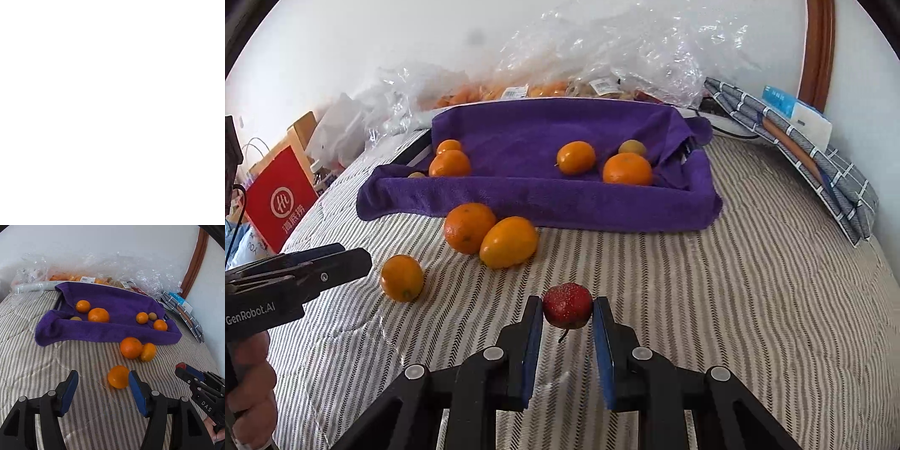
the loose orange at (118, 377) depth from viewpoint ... 13.5 cm
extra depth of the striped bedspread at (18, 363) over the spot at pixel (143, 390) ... 4.3 cm
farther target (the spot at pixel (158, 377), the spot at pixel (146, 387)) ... the spot at pixel (158, 377)
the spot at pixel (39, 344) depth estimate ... 14.7 cm
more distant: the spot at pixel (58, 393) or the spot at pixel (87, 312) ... the spot at pixel (87, 312)
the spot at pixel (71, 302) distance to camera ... 24.5 cm
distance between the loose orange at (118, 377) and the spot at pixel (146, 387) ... 6.2 cm
